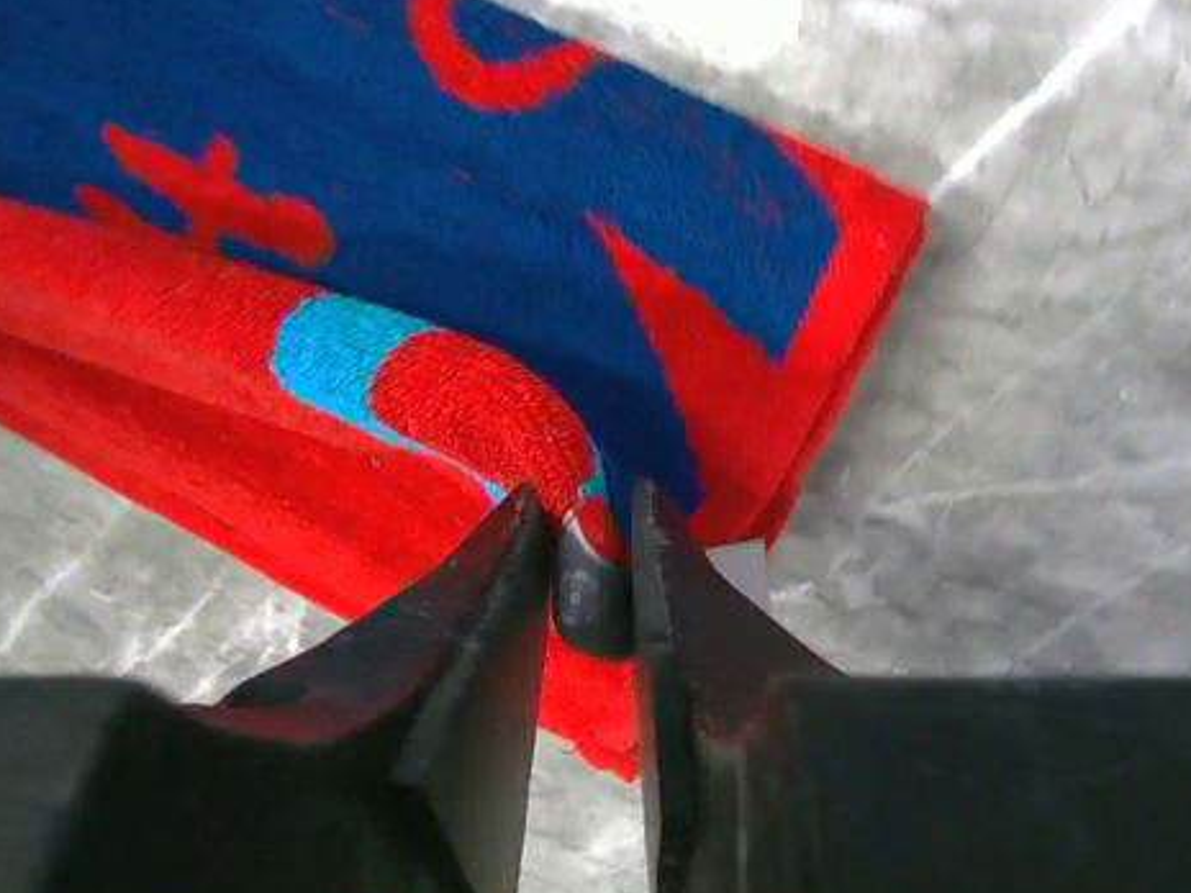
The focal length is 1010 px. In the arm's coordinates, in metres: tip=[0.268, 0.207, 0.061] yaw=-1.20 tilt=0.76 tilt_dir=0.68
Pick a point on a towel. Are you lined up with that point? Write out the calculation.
Towel: at (327, 250)
Spot straight below the gripper: (586, 509)
Error right in the image: about -0.066 m
Error up in the image: about 0.036 m
Image right, in the arm's axes = (cos(yaw), sin(yaw)) = (cos(-1.20), sin(-1.20)) = (0.362, -0.932)
Image up, in the arm's axes = (-sin(yaw), cos(yaw)) = (0.932, 0.362)
Move = error right * image right + error up * image up = -0.066 * (0.362, -0.932) + 0.036 * (0.932, 0.362) = (0.010, 0.075) m
Target = tip + move = (0.268, 0.207) + (0.010, 0.075) = (0.278, 0.282) m
Distance to move = sqrt(0.010^2 + 0.075^2) = 0.076 m
Lined up (within 0.02 m)? 0.076 >= 0.02, so no
